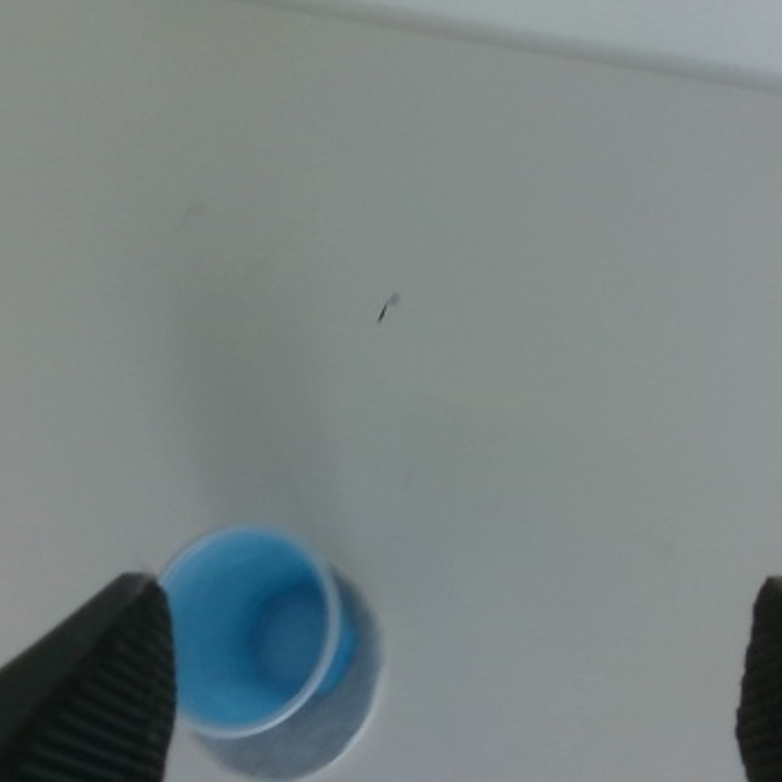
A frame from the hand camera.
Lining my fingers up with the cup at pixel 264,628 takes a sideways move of 6 centimetres to the left.
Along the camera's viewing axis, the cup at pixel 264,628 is 41 centimetres out.
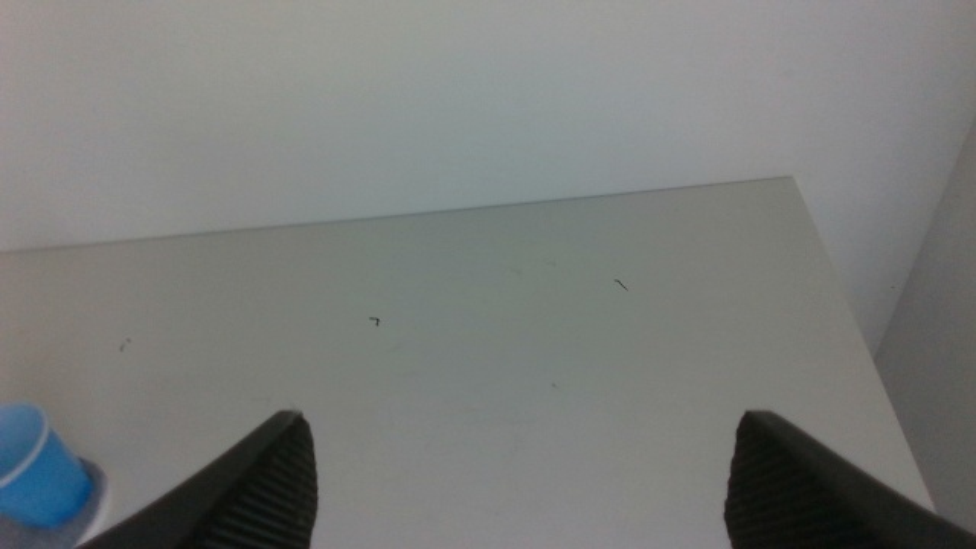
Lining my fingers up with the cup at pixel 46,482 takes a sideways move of 29 centimetres to the left.
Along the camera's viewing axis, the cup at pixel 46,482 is 44 centimetres out.
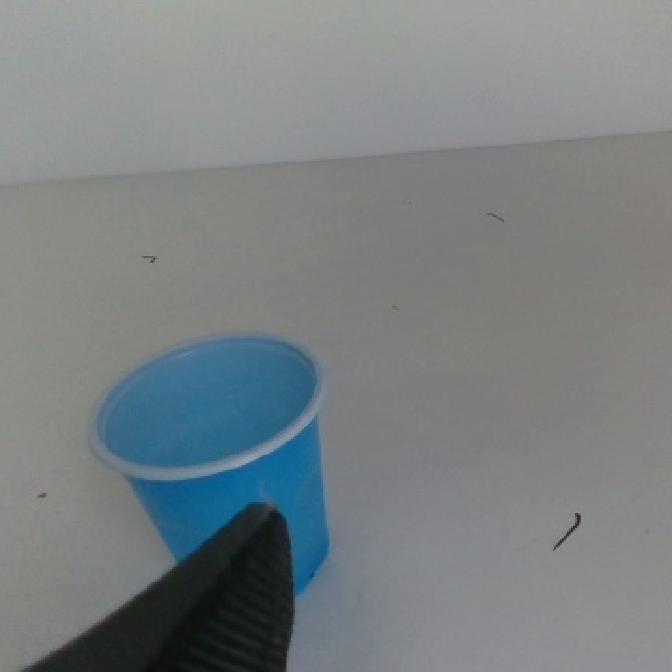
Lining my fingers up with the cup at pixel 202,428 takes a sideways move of 10 centimetres to the left.
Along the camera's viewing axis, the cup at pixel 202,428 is 30 centimetres out.
